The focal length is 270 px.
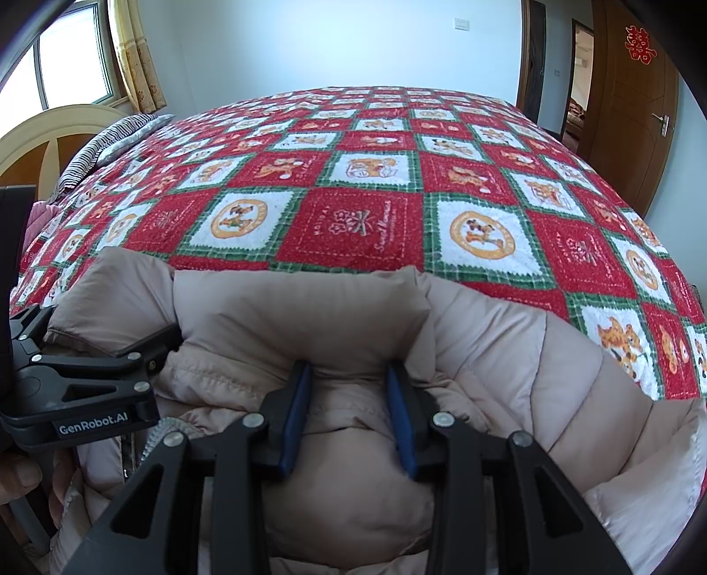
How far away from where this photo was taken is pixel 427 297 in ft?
0.381

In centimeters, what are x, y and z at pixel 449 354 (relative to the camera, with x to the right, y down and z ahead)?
(4.4, 2.2, 10.8)

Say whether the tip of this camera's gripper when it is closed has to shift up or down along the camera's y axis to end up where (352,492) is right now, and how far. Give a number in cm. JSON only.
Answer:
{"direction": "down", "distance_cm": 2.5}

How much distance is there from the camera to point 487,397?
93 mm

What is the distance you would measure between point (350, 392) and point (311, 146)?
0.312m

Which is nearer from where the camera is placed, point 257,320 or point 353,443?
point 353,443

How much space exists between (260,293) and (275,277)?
0.42 inches

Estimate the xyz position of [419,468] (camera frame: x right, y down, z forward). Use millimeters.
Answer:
(20, 45, 61)

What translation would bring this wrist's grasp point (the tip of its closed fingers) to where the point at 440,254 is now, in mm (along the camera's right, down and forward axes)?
(60, -67, 36)

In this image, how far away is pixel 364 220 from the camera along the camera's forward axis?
7.56 inches

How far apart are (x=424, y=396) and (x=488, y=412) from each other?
3.1 centimetres

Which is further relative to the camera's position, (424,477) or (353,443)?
(353,443)

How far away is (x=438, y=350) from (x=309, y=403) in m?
0.058

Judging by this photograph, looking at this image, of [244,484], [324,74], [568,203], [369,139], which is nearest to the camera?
[244,484]

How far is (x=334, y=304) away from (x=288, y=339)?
0.97 inches

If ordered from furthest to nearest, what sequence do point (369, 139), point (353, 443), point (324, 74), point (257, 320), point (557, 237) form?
point (324, 74) > point (369, 139) > point (557, 237) > point (257, 320) > point (353, 443)

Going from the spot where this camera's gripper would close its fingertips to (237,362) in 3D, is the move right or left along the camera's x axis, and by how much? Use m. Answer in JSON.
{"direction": "left", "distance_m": 0.049}

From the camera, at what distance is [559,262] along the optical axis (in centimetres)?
15.3

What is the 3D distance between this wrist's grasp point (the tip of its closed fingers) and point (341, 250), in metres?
0.085

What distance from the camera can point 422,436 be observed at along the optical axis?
0.222 feet

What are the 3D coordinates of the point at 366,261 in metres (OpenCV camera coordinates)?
(0.013, -0.026, 0.168)

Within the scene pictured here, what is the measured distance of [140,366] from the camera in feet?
0.313

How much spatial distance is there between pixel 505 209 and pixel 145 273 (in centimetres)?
27.8

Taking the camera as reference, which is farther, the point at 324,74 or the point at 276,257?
the point at 324,74

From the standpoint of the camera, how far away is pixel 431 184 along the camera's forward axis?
0.723 ft

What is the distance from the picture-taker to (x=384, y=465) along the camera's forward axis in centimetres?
7.6

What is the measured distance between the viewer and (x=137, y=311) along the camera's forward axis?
12.9 centimetres
